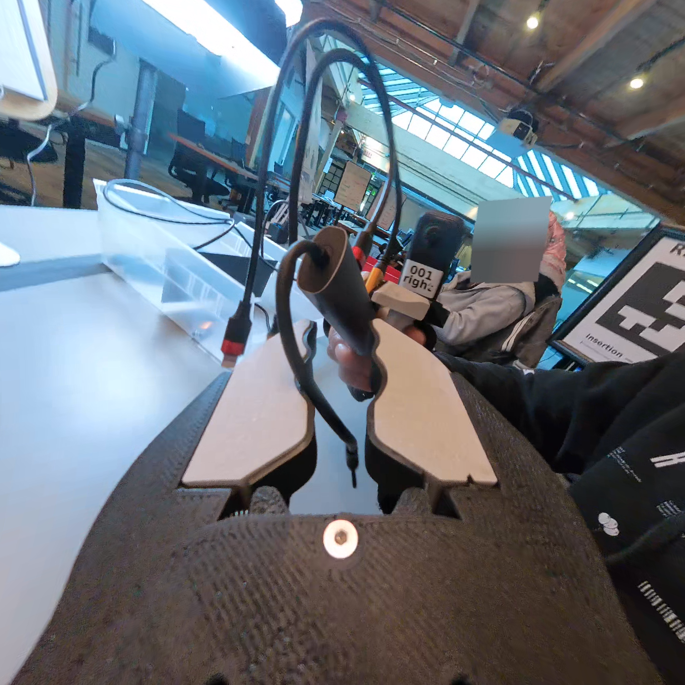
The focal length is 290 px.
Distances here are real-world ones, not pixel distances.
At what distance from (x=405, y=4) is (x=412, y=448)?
577.5cm

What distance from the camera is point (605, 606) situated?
0.046 m

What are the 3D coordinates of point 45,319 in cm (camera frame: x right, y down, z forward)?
(-28.1, -2.1, 27.2)

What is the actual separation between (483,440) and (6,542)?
229mm

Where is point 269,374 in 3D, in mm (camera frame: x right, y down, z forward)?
(-24, 10, 93)

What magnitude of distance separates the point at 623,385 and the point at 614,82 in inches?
197.30

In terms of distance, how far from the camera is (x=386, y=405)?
8.2 centimetres

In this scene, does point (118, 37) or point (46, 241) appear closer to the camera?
point (46, 241)

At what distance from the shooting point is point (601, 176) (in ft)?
13.654

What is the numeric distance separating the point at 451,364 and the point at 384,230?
123.77 inches

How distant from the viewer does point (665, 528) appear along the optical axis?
0.748ft

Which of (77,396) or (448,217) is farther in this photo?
(448,217)

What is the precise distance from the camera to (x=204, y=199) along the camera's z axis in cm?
338.9

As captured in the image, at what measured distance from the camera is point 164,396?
10.19 inches

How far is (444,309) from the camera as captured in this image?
0.226 m

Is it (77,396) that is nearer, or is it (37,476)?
(37,476)

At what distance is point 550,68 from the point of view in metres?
3.530
